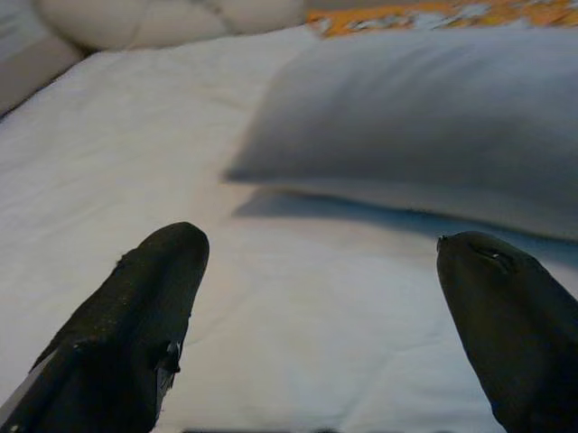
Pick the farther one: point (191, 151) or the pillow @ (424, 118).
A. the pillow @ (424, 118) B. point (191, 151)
B
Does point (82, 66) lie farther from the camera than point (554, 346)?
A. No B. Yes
B
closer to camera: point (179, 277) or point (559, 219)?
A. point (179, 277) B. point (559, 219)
A
